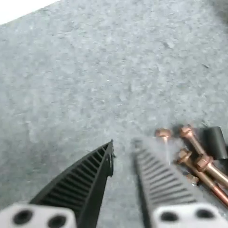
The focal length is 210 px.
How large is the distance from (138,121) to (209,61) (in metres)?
0.113

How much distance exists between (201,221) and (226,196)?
16.5cm

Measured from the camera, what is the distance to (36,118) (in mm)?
285

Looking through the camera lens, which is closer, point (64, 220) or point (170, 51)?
point (64, 220)

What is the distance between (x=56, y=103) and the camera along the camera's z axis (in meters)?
0.286

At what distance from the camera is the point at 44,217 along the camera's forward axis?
7.2 cm

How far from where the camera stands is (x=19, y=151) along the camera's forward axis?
275 millimetres

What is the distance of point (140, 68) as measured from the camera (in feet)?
0.907

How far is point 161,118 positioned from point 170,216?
18.2 cm

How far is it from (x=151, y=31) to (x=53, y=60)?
144 millimetres

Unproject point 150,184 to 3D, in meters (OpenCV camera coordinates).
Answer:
(0.015, 0.030, 0.090)

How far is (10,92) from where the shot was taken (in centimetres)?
30.8

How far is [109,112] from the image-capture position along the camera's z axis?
266mm

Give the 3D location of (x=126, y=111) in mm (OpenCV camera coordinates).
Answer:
(16, -3, 261)

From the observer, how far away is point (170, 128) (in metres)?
0.243

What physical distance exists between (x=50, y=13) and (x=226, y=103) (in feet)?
0.952

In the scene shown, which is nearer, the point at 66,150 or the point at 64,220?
the point at 64,220

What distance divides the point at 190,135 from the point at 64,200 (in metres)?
0.174

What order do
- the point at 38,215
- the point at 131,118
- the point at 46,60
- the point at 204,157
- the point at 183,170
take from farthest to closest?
the point at 46,60
the point at 131,118
the point at 183,170
the point at 204,157
the point at 38,215

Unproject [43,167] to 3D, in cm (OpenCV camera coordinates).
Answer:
(-8.4, 6.5, 26.1)

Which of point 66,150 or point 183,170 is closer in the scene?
point 183,170

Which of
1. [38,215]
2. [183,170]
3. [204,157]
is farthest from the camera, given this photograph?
[183,170]

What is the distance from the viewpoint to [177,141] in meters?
0.237
